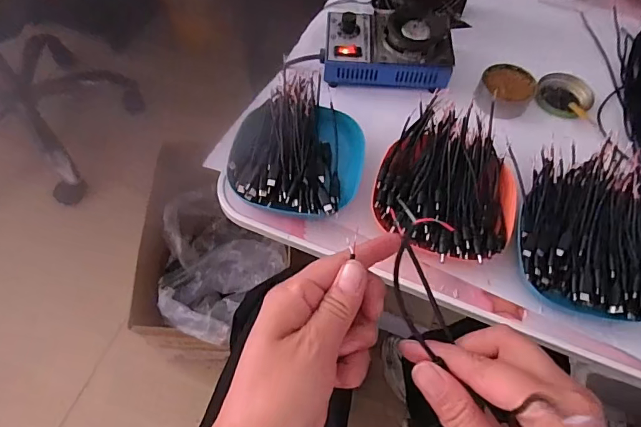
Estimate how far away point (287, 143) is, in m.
0.47
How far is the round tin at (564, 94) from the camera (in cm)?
56.9
